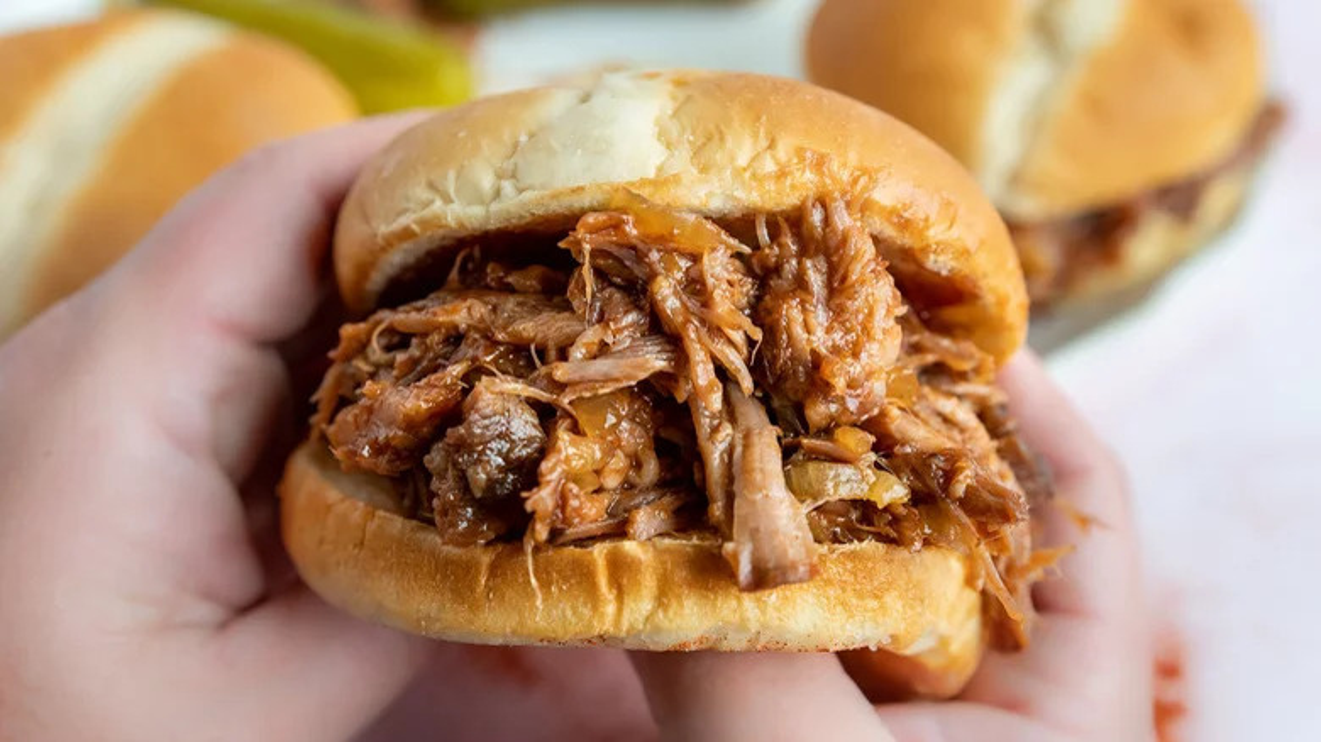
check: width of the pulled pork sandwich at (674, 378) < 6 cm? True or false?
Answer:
false
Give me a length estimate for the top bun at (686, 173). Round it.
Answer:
Somewhere around 9 cm.
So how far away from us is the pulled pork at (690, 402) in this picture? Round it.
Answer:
It's about 24 cm away.
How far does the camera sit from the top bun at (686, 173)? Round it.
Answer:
It's about 24 cm away.
